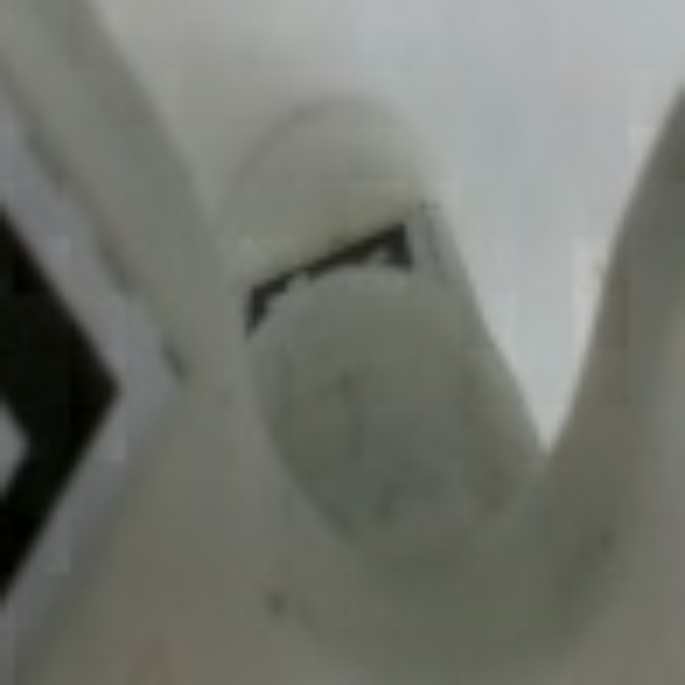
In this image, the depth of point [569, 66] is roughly 16.7 centimetres.
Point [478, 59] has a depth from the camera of 16.7 centimetres.
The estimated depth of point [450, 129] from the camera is 16.7 centimetres.
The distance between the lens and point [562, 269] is 16.9 centimetres.
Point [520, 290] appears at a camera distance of 16.8 centimetres.
